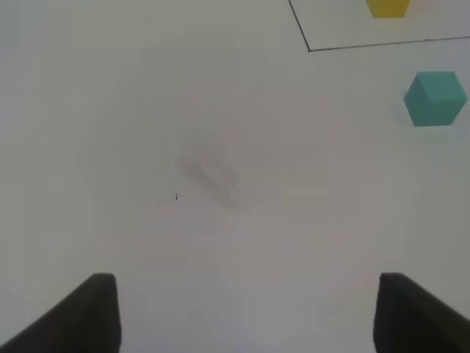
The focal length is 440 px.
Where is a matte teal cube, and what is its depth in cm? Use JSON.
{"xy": [435, 98], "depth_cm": 44.6}
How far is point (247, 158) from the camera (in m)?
0.437
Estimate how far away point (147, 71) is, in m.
0.497
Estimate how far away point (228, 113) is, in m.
0.469
